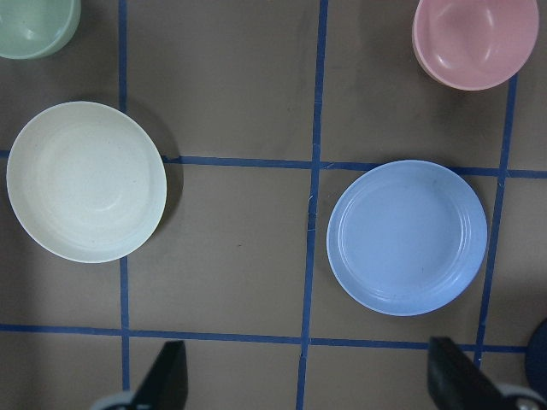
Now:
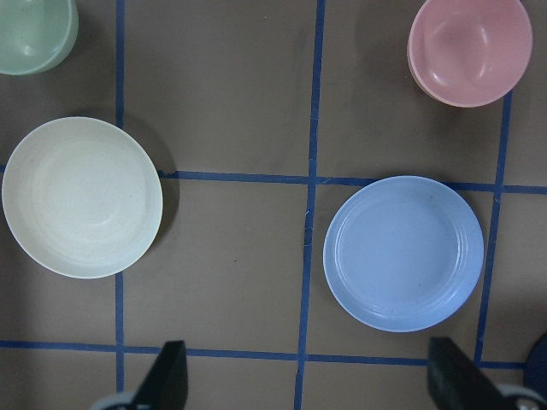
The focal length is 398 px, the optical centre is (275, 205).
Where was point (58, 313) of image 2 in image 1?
[64, 297]
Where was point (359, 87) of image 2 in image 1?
[363, 71]
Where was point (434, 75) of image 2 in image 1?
[439, 58]
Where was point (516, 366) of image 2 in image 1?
[518, 349]
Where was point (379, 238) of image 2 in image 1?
[383, 223]
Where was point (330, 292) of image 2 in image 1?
[333, 277]
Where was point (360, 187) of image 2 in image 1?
[363, 172]
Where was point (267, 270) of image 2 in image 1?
[270, 255]
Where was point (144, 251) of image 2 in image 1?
[149, 236]
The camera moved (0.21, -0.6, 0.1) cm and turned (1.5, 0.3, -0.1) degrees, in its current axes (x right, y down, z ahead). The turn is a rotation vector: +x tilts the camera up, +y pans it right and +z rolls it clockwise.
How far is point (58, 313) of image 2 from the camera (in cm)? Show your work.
Same point in image 1: (64, 297)
Lens distortion: small
Without the rotation = (64, 297) rotated by (-1.5, -0.3, 0.1) degrees = (60, 308)
Disparity in y = 308 - 313 = -5 px, too small to triangulate
Estimated depth ≈ 53.6 cm
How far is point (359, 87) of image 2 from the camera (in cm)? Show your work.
Same point in image 1: (363, 71)
Lens distortion: small
Without the rotation = (363, 71) rotated by (-1.5, -0.3, 0.1) degrees = (360, 83)
Disparity in y = 83 - 87 = -4 px, too small to triangulate
Estimated depth ≈ 49.6 cm
